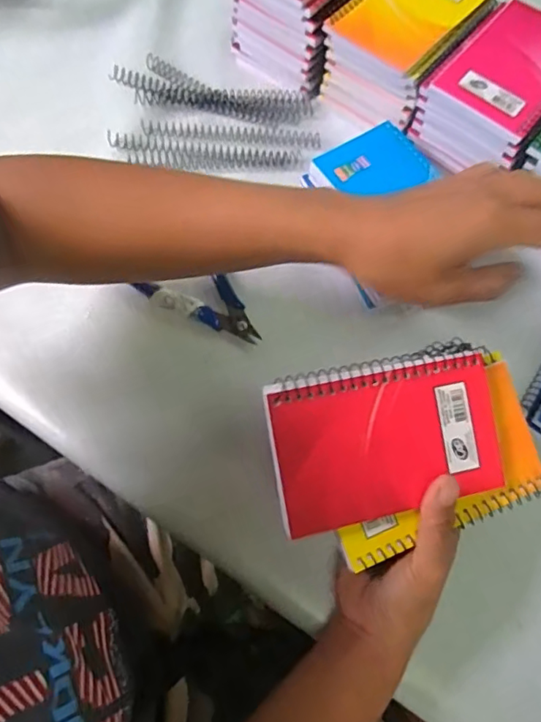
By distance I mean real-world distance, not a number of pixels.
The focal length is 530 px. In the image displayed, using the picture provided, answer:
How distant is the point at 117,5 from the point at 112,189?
0.342 meters

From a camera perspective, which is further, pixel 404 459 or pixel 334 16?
pixel 334 16

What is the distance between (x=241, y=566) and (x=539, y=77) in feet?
1.398

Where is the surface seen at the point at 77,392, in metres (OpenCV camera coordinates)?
(-0.139, 0.026, 0.402)

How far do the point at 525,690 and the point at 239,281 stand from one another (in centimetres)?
35.3

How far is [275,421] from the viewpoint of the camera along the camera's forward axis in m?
0.282

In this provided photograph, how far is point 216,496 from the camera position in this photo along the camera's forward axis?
36.4 cm

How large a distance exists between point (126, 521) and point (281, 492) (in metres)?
0.225

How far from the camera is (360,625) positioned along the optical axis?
30.6 cm

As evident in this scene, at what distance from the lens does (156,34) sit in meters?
0.535

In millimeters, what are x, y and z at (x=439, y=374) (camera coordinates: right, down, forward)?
(98, 9, 300)

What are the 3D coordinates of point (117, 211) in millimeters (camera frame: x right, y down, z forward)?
(-83, -81, 306)

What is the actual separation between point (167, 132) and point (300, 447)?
0.336 meters

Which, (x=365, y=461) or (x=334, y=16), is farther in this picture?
(x=334, y=16)

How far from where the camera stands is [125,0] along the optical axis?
538mm

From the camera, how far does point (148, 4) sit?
1.767 feet

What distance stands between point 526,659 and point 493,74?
1.380ft

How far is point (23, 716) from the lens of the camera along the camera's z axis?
249 millimetres

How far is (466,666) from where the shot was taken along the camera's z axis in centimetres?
33.5

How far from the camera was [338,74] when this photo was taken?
468mm
